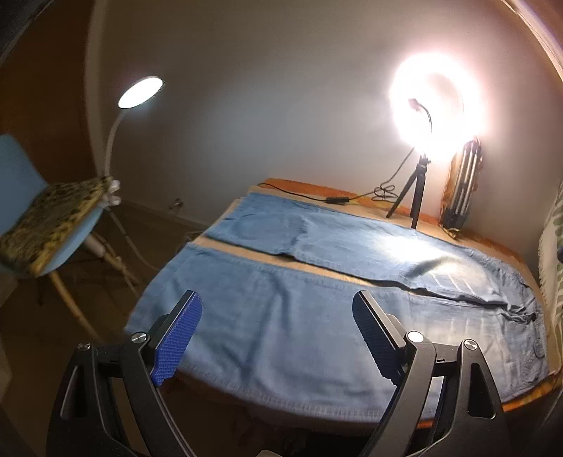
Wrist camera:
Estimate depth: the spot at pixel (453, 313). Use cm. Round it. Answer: about 28 cm
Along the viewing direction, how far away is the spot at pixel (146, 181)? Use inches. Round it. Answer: about 39 in
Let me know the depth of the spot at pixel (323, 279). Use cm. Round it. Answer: about 36 cm
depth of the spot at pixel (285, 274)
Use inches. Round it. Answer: about 14 in
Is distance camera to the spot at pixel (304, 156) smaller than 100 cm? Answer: yes
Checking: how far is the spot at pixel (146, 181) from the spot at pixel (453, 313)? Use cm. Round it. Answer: about 134 cm
